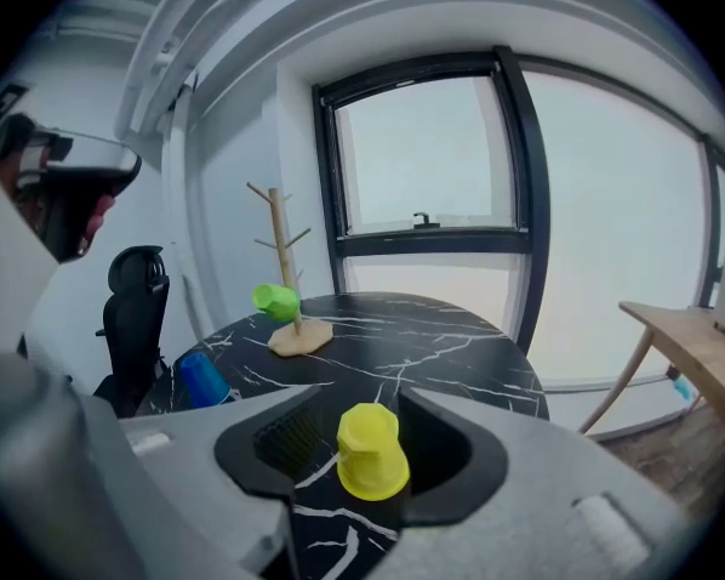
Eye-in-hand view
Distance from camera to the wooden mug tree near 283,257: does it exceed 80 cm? no
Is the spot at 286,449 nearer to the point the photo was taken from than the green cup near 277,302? yes
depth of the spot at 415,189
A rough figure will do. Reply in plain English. About 78 cm from the camera.
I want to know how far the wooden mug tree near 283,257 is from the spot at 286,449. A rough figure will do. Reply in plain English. Roughly 36 cm.
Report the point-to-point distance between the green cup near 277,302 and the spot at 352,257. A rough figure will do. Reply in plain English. About 71 cm, straight-line.
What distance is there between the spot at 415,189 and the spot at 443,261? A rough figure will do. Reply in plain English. Best guess: 36 cm.
